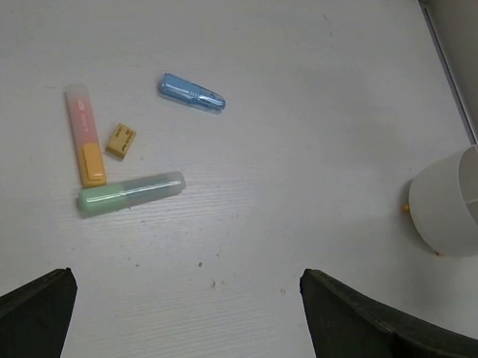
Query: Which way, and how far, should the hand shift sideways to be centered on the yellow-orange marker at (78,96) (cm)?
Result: left by 12.7 cm
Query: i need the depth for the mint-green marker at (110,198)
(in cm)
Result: 38.6 cm
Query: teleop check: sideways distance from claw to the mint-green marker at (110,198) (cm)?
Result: left by 8.7 cm
